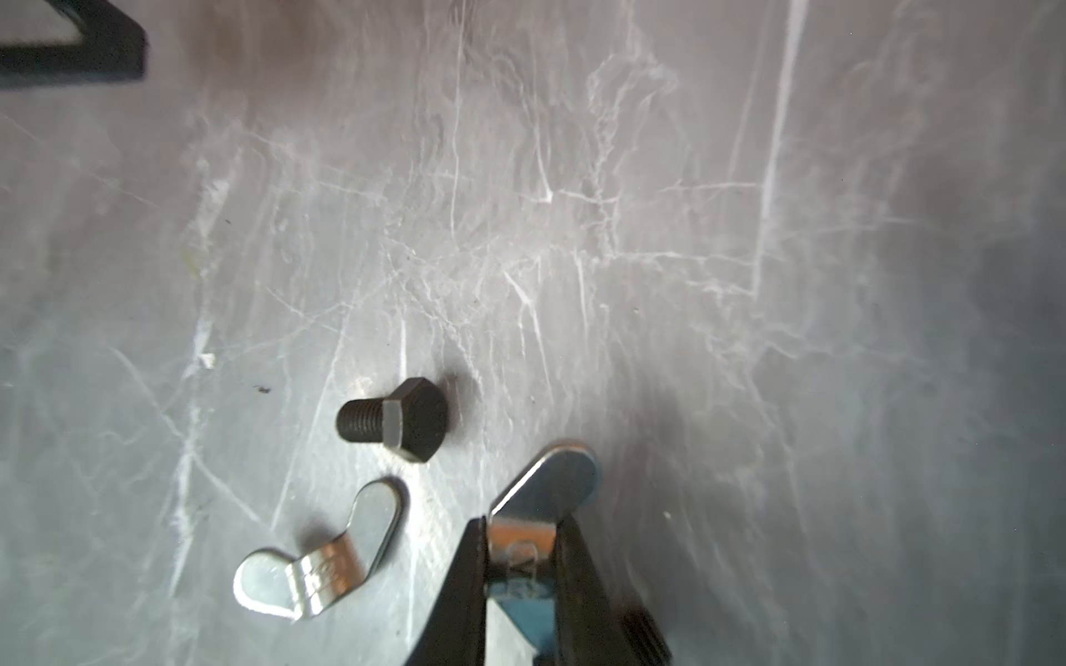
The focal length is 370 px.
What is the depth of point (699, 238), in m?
0.115
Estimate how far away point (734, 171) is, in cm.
11.6
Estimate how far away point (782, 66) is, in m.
0.116
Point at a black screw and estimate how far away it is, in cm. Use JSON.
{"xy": [405, 419], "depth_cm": 10.8}
